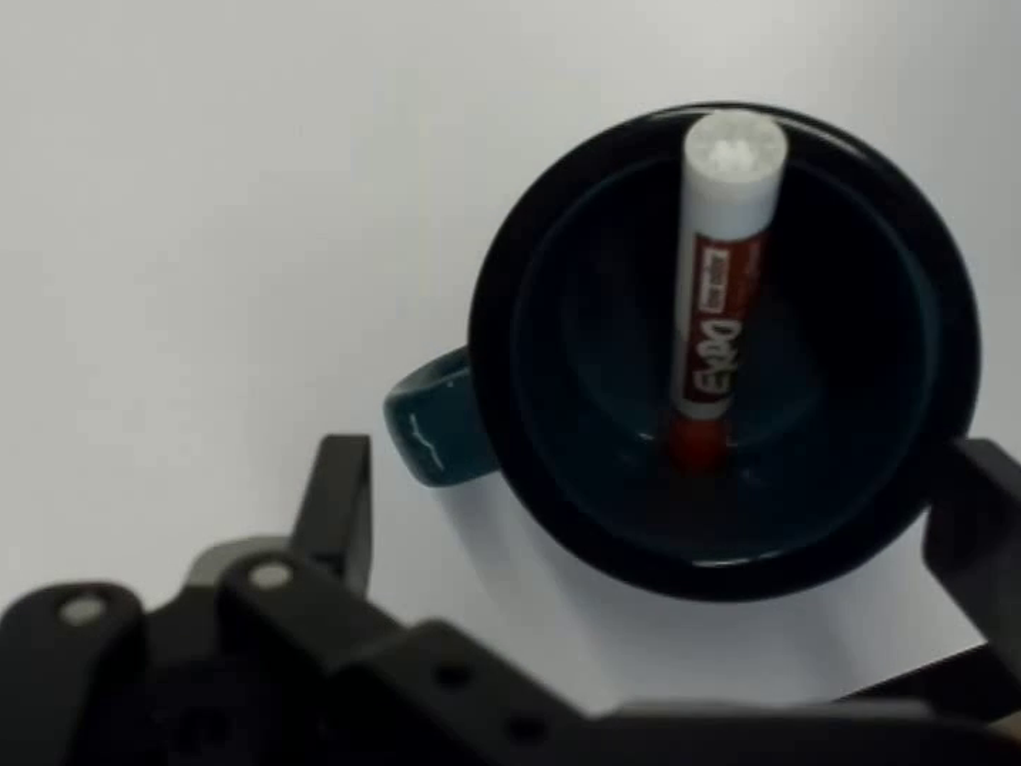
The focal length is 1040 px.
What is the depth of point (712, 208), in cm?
19.8
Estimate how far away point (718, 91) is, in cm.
28.9
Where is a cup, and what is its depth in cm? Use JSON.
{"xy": [538, 405], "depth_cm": 23.5}
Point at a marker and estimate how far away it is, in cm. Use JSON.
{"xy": [735, 144], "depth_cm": 19.4}
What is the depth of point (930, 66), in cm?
27.8
